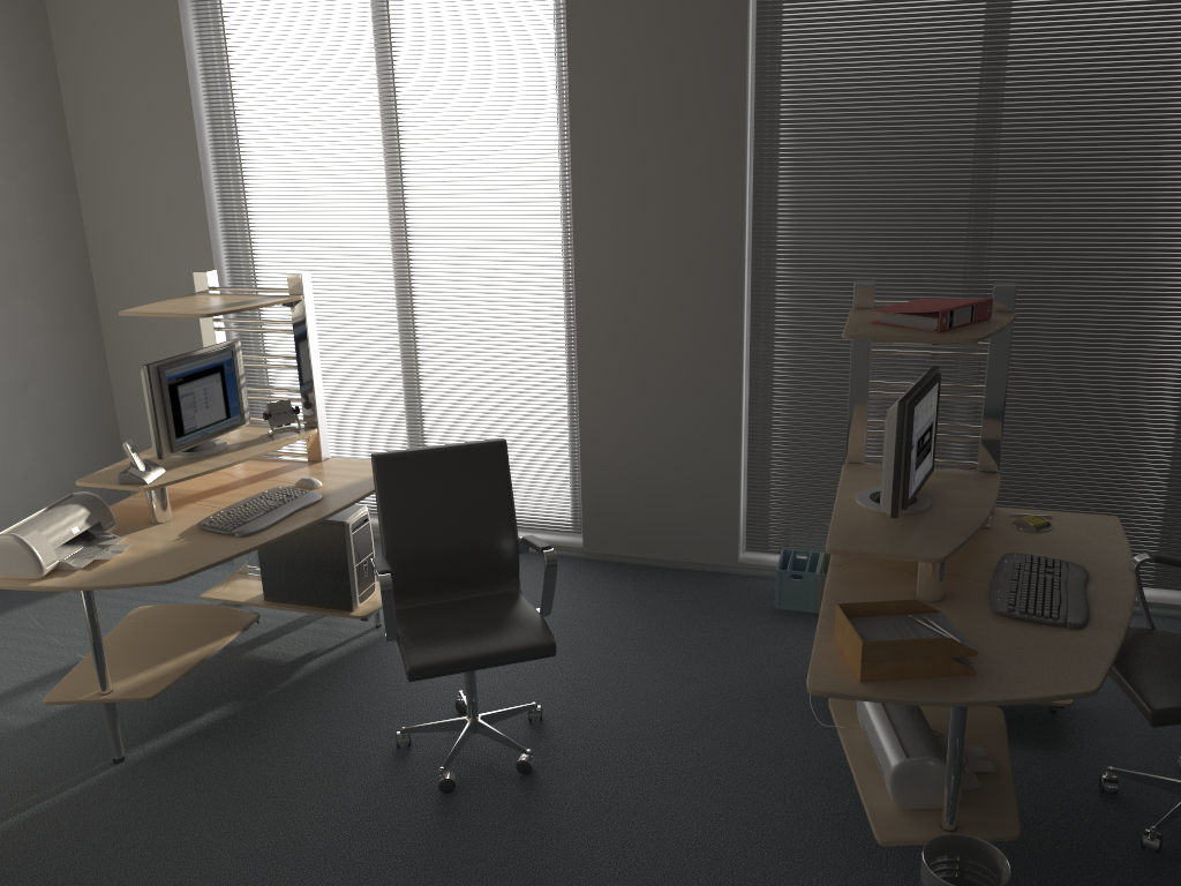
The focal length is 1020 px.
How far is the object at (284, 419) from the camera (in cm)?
441.9
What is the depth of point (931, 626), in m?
2.76
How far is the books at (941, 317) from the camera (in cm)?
339.8
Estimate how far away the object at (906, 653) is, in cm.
276.0
